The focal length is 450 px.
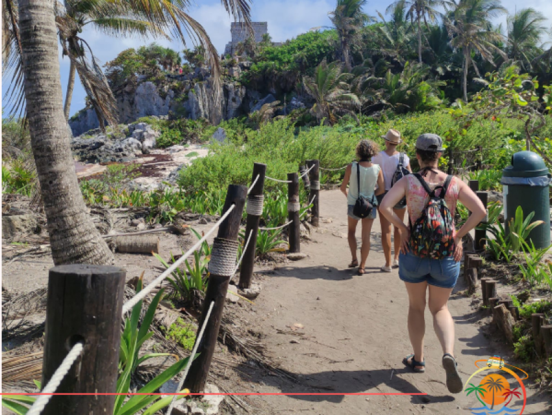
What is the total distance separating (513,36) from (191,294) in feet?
161

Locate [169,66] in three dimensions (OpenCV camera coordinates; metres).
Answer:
(-11.54, -15.19, 48.53)

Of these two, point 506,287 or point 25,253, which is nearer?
point 506,287

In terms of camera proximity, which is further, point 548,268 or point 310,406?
point 548,268

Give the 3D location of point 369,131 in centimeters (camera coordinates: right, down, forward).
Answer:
(385, -313, 1858)

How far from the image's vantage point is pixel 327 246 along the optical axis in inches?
284

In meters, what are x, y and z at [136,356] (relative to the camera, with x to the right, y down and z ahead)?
(-0.86, 0.92, 2.78)

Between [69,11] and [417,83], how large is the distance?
2605cm

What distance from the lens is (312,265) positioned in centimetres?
621

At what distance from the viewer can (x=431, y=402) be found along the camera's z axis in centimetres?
297

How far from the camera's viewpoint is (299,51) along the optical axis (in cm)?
4653

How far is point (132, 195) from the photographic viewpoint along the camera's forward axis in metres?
9.93

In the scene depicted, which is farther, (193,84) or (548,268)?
(193,84)

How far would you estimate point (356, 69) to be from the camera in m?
37.3

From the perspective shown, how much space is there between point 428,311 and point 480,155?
1080 centimetres

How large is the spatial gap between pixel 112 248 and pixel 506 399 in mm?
4672

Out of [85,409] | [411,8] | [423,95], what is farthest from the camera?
[411,8]

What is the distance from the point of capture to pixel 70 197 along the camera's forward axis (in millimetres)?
3455

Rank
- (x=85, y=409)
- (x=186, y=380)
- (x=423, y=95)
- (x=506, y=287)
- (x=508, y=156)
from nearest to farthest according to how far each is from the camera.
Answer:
(x=85, y=409) → (x=186, y=380) → (x=506, y=287) → (x=508, y=156) → (x=423, y=95)

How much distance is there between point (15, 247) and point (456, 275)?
546 centimetres

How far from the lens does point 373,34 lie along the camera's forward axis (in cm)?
4331

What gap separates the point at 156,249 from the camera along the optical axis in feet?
19.3

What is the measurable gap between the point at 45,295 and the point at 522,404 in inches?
145
